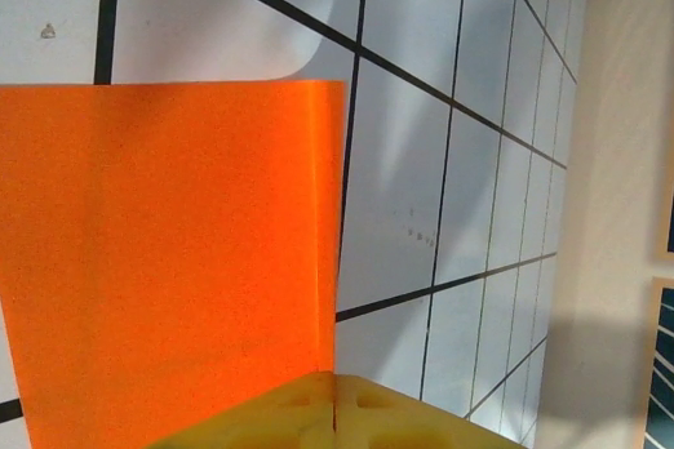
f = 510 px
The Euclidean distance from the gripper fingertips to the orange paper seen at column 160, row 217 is 54 millimetres.
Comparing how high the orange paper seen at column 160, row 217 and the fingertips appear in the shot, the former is higher.
